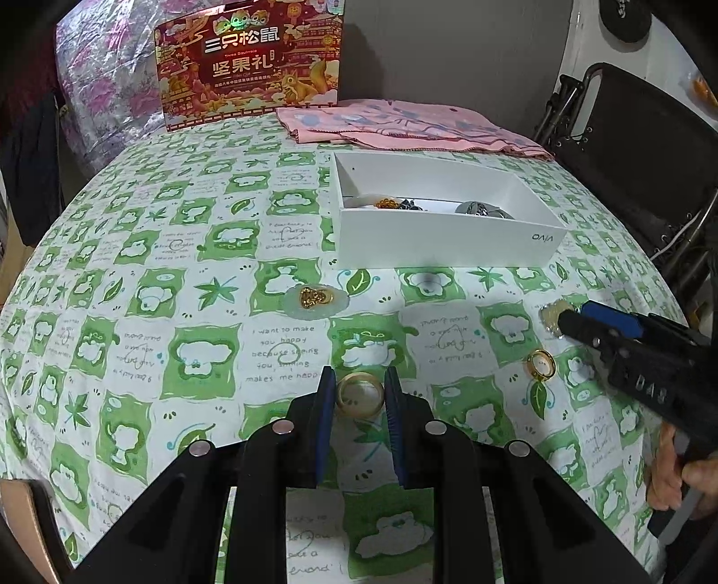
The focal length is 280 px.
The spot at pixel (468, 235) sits 16.8 cm from the camera.
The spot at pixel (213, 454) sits 6.1 cm from the camera.
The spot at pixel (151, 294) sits 14.8 cm from the camera.
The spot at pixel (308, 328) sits 14.8 cm from the camera.
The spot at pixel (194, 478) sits 5.0 cm from the camera.
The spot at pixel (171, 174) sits 25.6 cm from the camera.
